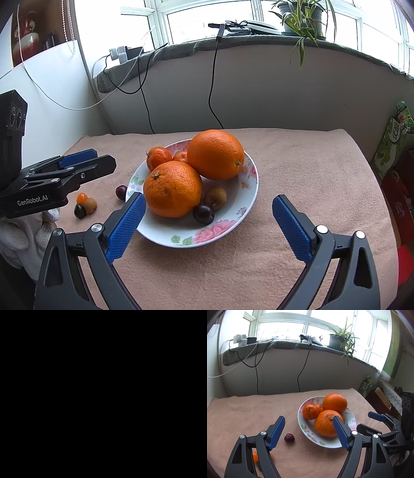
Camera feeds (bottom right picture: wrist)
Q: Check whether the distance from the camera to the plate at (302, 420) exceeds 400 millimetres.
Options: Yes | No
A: No
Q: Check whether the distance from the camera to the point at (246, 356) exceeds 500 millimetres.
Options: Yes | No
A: No
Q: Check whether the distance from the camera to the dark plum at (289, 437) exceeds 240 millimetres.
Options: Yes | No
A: No
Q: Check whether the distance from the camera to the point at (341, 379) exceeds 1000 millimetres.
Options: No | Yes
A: No
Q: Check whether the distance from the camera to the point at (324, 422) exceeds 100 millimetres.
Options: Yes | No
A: Yes
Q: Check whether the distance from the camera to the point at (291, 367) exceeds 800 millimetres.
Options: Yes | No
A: No
